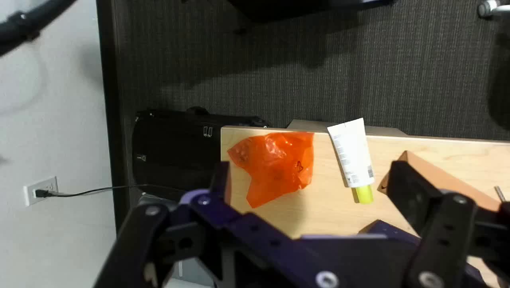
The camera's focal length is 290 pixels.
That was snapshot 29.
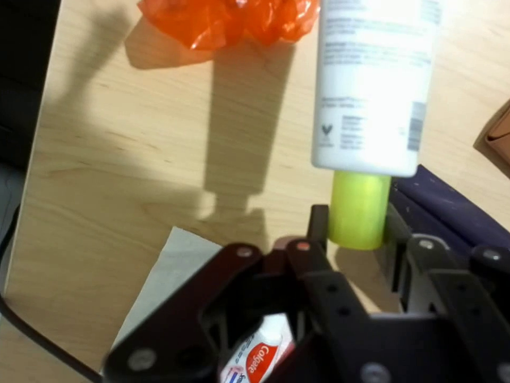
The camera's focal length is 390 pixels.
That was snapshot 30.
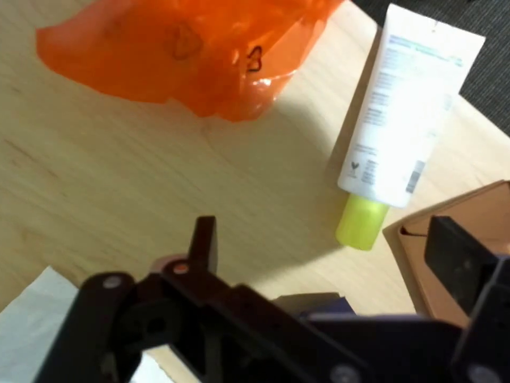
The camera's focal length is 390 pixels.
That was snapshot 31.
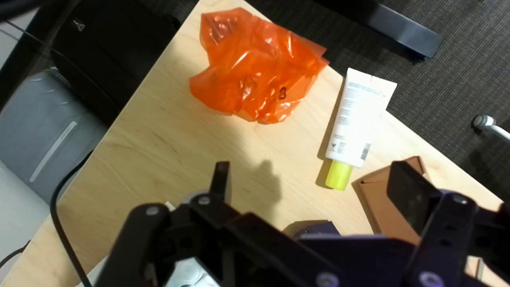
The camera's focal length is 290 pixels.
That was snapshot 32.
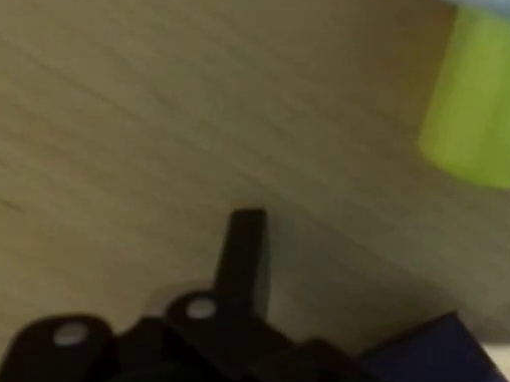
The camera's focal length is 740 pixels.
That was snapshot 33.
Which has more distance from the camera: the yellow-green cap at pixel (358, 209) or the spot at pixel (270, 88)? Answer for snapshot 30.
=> the spot at pixel (270, 88)
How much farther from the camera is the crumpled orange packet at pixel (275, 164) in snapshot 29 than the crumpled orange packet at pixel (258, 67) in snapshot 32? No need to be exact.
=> 181 mm
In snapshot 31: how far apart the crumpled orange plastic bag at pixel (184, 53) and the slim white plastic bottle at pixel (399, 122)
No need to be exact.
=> 116 mm
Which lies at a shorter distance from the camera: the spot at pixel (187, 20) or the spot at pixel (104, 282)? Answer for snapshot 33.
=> the spot at pixel (187, 20)
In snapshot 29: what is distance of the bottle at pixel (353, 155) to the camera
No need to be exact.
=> 438 mm
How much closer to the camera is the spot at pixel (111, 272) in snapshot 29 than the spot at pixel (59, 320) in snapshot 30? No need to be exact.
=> 235 mm
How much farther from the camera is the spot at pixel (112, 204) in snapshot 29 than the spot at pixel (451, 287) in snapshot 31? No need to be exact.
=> 1263 mm
